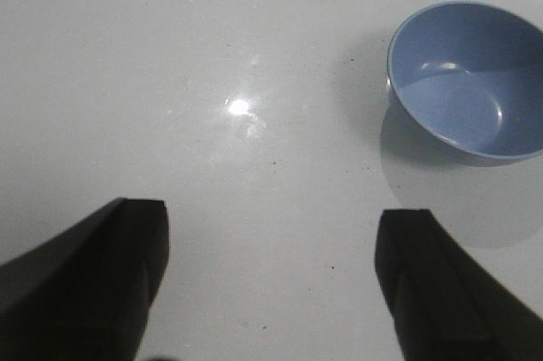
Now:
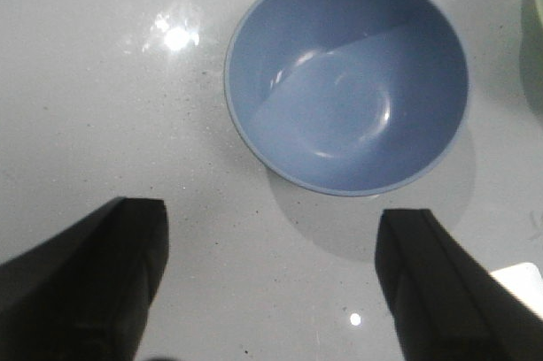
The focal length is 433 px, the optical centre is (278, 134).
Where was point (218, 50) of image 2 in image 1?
[366, 49]
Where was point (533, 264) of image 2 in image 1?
out of view
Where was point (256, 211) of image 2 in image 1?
[367, 168]
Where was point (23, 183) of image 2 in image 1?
[195, 89]
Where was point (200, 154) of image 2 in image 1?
[333, 113]
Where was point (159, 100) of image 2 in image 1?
[312, 67]
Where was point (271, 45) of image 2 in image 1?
[417, 50]
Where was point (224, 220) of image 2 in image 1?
[339, 165]
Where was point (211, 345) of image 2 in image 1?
[305, 252]
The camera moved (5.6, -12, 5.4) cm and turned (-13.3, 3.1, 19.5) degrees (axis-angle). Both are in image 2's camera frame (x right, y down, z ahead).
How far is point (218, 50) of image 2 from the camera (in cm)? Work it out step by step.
Match in image 1: (366, 49)
Lens distortion: small
Without the rotation = (366, 49) rotated by (13.3, -3.1, -19.5) degrees = (295, -83)
Parallax in y = -83 − 50 = -133 px
Pixels from centre = -83 − 134 = -217 px
Depth = (focal length × move down − pixels from centre × move ahead) ÷ parallax = (433 × (-12) − (-217) × 5.4) ÷ (-133) = (-5196 − (-1171.8)) ÷ (-133) = -4024.2 ÷ (-133) = 30.3 cm
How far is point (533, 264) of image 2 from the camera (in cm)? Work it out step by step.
Match in image 1: out of view, so can't triangulate
Depth ≈ 26.4 cm
